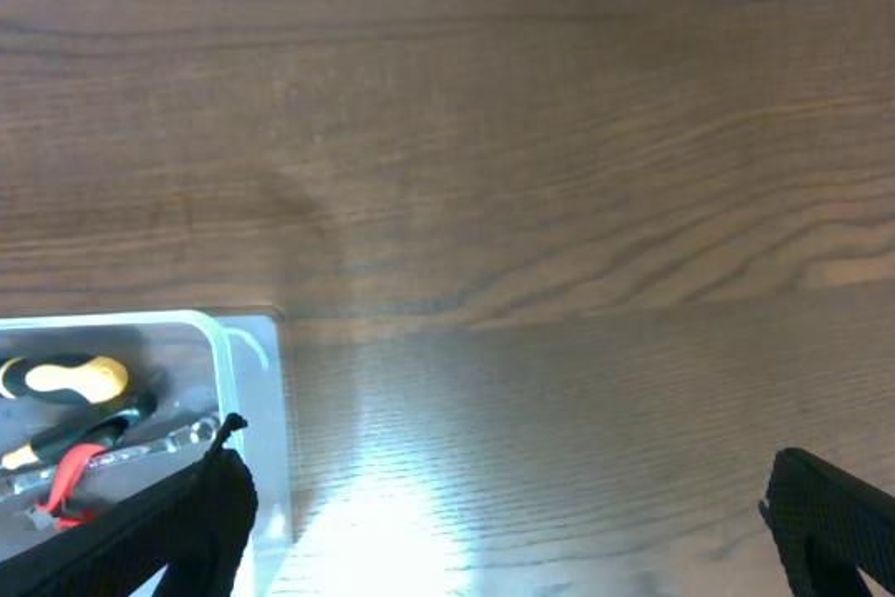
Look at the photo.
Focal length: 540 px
the container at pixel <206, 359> depth along approach from the fingertips (meters) = 0.227
sideways offset of the screwdriver at pixel <73, 380> from fingertips (meters; count left as positive) = +0.259
axial distance tip to the screwdriver at pixel <73, 380> (meters) = 0.194
